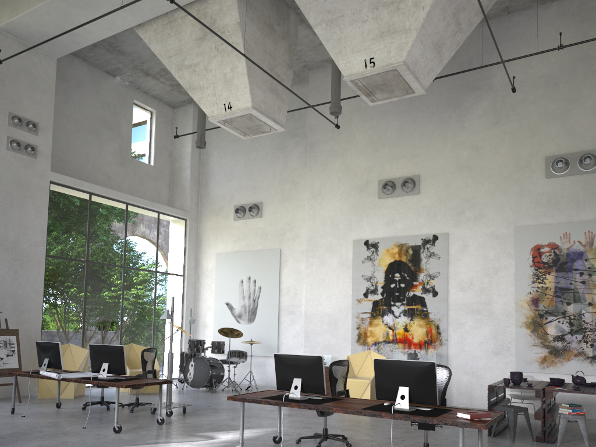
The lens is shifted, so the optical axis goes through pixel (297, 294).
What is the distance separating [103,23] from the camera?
10.6m

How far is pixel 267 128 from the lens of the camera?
10.7 m

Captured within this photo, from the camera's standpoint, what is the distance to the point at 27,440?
694cm

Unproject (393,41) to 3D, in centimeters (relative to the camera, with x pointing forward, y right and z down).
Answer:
(832, 155, -412)

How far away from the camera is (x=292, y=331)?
45.9 feet

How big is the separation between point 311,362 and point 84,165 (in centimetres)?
1023

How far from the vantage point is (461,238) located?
11.4 metres

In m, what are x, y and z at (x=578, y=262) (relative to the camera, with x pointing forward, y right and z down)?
(10.12, 5.55, -0.63)

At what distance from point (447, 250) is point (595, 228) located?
113 inches

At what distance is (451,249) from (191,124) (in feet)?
30.1

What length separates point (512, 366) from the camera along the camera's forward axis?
10.6m

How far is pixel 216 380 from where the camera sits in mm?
12974

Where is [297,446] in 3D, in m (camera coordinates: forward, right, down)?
(6.97, -0.01, 2.06)

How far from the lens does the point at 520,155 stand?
10.8 m

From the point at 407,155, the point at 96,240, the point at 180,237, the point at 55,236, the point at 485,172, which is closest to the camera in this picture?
the point at 485,172

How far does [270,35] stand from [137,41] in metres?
4.12

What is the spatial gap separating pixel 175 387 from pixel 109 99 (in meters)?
8.15

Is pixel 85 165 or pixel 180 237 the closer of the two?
pixel 85 165

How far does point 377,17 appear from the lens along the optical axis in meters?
8.35

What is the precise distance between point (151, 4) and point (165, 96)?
224 inches

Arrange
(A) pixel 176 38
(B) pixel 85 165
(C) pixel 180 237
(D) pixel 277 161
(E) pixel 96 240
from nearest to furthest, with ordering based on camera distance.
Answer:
1. (A) pixel 176 38
2. (B) pixel 85 165
3. (D) pixel 277 161
4. (E) pixel 96 240
5. (C) pixel 180 237

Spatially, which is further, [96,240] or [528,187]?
[96,240]

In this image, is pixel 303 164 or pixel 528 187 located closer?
pixel 528 187
